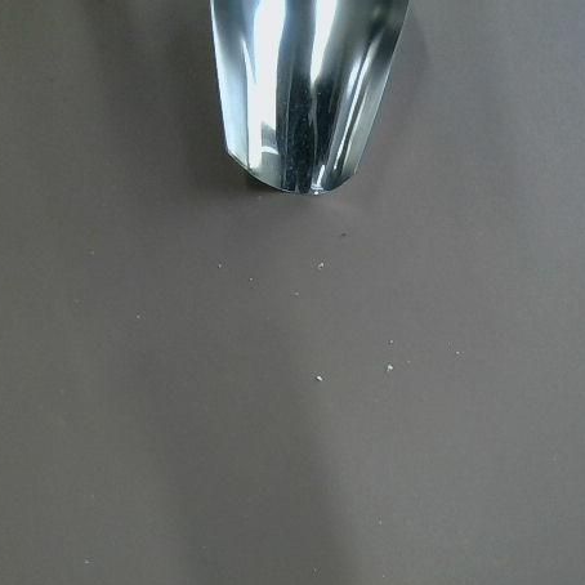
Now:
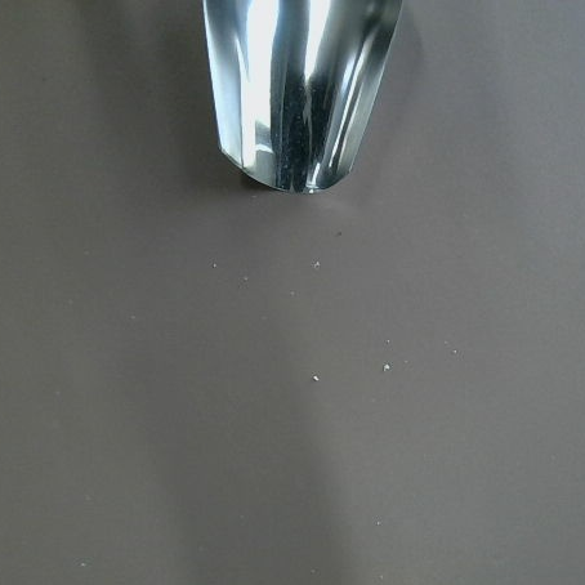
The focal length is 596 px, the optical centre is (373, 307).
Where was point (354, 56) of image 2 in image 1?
[360, 59]
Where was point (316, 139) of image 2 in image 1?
[321, 141]
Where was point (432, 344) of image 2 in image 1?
[435, 345]
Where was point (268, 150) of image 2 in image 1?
[274, 151]
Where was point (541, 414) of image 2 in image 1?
[543, 415]
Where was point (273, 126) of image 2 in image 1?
[279, 128]
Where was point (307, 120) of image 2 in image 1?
[312, 122]
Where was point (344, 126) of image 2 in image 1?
[349, 129]
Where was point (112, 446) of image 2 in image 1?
[116, 445]
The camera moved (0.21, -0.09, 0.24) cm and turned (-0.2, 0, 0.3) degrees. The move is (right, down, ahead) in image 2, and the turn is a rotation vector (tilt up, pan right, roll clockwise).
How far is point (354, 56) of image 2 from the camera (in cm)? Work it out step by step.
In image 1: (360, 59)
Lens distortion: small
Corrected for the turn = (360, 59) rotated by (0.2, 0, -0.3) degrees = (359, 57)
Parallax in x = 359 - 354 = 5 px, too small to triangulate
Depth ≈ 29.3 cm
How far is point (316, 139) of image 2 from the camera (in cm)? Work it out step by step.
In image 1: (321, 141)
Lens distortion: small
Corrected for the turn = (321, 141) rotated by (0.2, 0, -0.3) degrees = (320, 139)
Parallax in x = 320 - 316 = 4 px, too small to triangulate
Depth ≈ 30.4 cm
